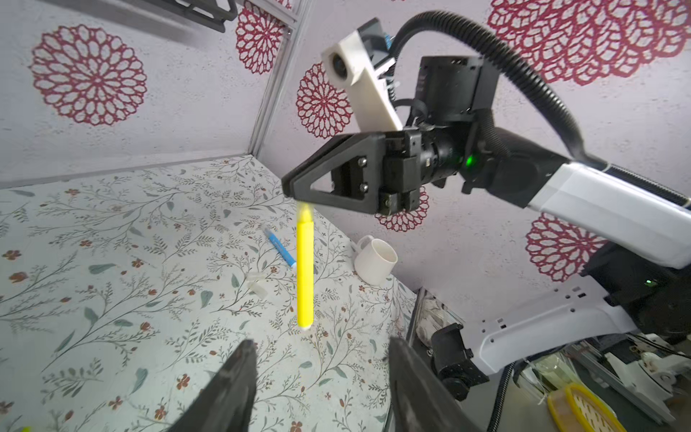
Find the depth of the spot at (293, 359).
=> 0.41m.
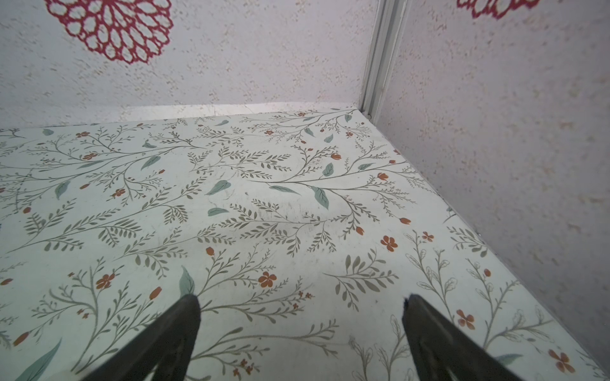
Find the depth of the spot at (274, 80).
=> 0.45m.
